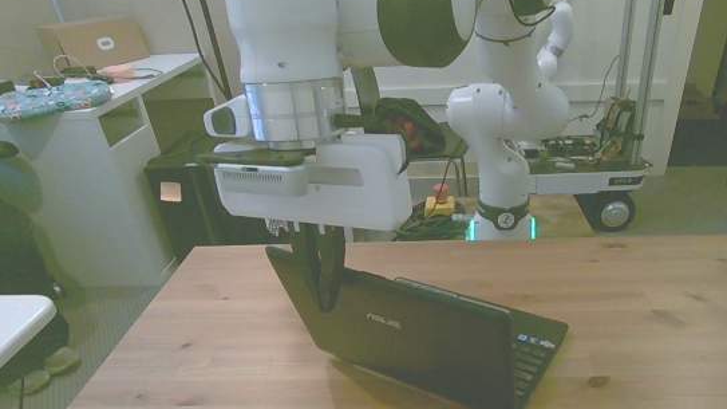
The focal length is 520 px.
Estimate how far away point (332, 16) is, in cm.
41.3
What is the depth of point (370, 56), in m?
0.469
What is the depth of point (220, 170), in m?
0.493
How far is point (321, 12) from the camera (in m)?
0.401
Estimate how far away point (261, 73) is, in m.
0.404
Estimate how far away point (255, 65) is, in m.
0.405
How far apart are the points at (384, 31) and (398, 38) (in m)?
0.013
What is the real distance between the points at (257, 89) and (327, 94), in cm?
5.4
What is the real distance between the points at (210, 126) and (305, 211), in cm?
11.0
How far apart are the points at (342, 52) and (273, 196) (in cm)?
14.3
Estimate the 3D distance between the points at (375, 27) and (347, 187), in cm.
13.5
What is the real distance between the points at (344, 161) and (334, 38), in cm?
9.9
